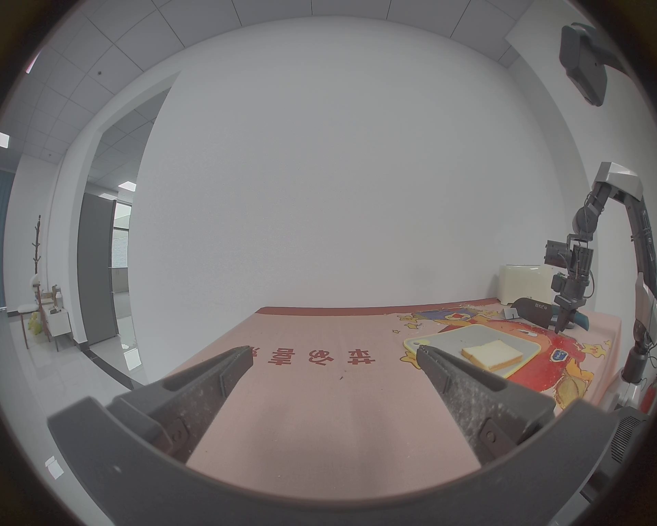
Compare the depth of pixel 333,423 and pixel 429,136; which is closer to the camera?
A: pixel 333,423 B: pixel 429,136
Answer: A
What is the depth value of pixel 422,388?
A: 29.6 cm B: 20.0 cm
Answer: B
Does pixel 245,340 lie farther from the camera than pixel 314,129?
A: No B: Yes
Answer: A
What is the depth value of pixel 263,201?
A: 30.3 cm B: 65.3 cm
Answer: B
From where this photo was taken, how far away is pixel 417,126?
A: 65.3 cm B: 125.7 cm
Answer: A
